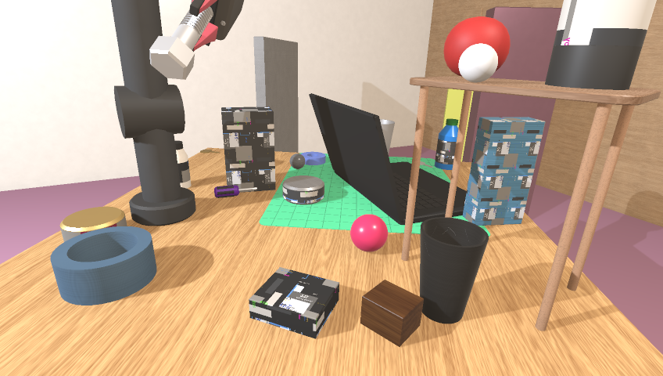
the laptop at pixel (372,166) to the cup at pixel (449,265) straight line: 295 millimeters
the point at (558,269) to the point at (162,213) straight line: 565 millimeters
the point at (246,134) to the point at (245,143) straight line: 20 millimeters
